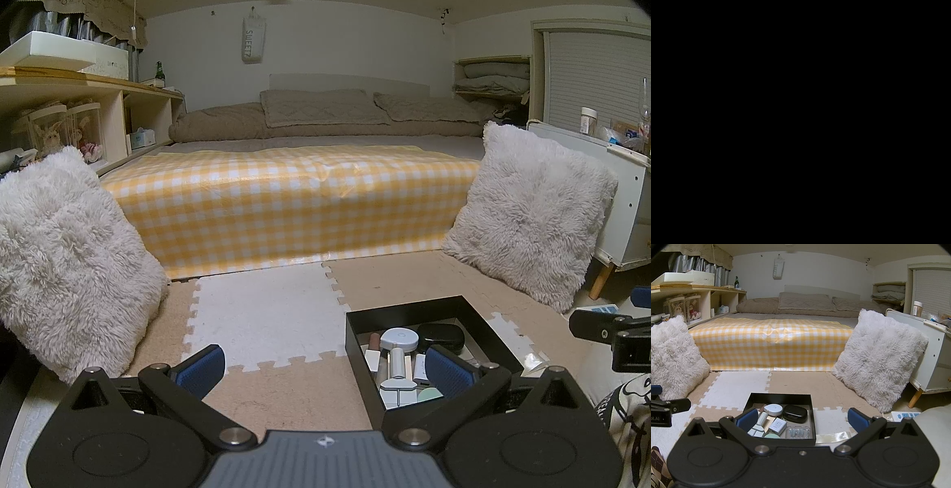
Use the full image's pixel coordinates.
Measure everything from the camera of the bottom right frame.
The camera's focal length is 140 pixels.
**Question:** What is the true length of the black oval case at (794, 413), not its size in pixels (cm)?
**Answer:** close to 8.0 cm

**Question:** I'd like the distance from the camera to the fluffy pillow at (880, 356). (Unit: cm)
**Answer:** It's 46.4 cm away.

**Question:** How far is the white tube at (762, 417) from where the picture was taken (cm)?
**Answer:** 37.2 cm from the camera.

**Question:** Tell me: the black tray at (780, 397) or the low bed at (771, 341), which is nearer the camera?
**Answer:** The black tray, I think.

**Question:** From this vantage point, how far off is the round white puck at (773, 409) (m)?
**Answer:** About 0.422 m.

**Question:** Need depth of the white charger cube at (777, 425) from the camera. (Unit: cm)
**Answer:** Somewhere near 37.8 cm.

